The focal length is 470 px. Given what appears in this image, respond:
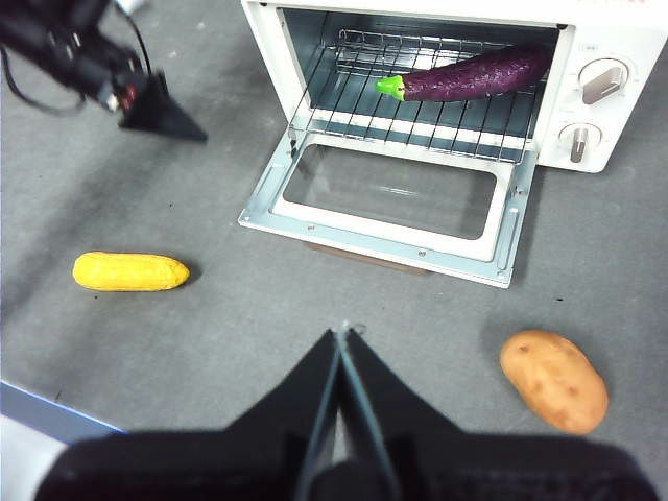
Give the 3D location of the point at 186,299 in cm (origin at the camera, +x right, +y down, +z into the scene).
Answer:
(-17.7, 5.7, 53.4)

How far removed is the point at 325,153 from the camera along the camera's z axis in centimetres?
59.9

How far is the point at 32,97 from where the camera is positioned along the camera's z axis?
0.742 m

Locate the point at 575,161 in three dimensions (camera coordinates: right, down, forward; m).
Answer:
(0.228, -0.086, 0.462)

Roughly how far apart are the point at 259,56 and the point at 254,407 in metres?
0.700

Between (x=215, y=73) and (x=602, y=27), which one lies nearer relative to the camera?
(x=602, y=27)

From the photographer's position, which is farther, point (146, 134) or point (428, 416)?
point (146, 134)

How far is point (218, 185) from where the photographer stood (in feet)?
1.981

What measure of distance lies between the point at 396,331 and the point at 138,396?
275 millimetres

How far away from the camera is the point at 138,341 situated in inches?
20.40

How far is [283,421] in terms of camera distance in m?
0.081

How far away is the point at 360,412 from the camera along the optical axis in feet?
0.302

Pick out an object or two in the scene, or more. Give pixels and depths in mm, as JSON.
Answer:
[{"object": "eggplant", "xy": [471, 73], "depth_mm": 465}, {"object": "brown potato", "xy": [554, 381], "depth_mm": 379}]

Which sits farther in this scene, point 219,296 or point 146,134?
point 146,134

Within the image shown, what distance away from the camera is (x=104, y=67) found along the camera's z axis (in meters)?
0.457

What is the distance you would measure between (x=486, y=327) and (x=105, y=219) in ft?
1.574

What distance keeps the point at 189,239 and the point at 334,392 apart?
0.499 metres

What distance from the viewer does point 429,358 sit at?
459 mm
